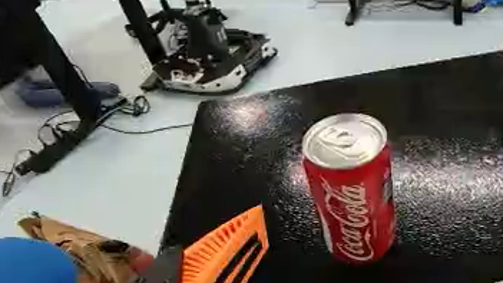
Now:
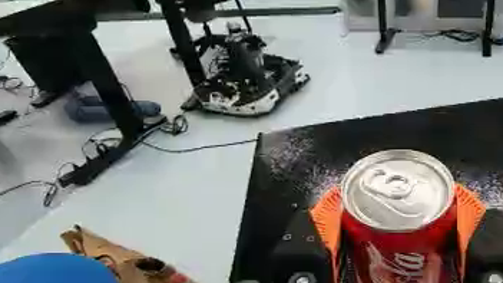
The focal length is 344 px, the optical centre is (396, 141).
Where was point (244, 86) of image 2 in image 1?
[207, 63]
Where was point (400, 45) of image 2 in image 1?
[371, 15]
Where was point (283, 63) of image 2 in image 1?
[247, 38]
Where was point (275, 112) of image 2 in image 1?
[243, 89]
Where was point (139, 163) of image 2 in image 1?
[100, 146]
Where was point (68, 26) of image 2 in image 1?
[10, 5]
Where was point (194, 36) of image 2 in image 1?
[148, 11]
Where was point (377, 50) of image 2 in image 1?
[347, 22]
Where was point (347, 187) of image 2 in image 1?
moved
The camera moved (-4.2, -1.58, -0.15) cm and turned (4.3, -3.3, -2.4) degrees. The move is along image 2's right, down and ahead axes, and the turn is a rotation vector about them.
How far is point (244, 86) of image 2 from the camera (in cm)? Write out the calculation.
Same point in image 1: (207, 63)
Lens distortion: small
Without the rotation = (207, 63) rotated by (-4.3, 3.3, 2.4) degrees = (237, 85)
Shift in x = 237 − 244 = -7 px, too small to triangulate
Depth by eye ≈ 205.7 cm
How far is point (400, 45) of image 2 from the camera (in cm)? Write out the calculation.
Same point in image 1: (371, 15)
Lens distortion: small
Without the rotation = (371, 15) rotated by (-4.3, 3.3, 2.4) degrees = (396, 43)
Shift in x = 396 − 400 = -4 px, too small to triangulate
Depth by eye ≈ 298.1 cm
